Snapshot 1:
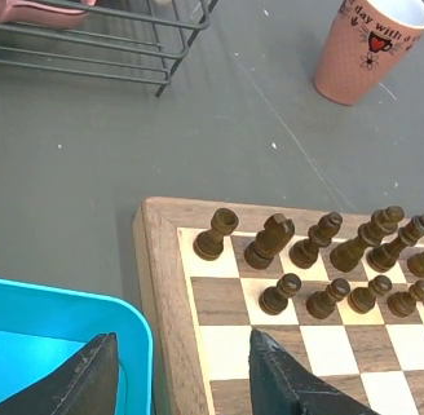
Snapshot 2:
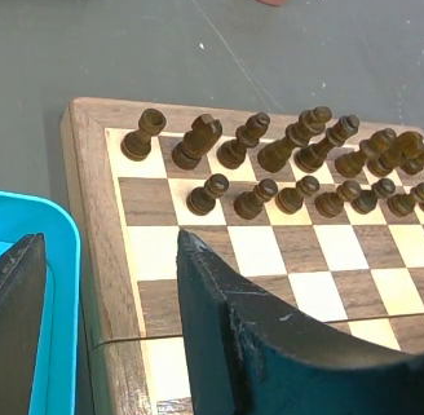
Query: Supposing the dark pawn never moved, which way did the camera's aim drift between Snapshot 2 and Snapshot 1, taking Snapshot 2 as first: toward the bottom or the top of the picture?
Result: The top.
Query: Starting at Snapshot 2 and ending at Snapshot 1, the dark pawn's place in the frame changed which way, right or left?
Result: Right.
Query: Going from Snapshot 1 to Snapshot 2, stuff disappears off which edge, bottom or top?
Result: Top.
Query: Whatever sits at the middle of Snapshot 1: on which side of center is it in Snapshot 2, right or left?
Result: Left.
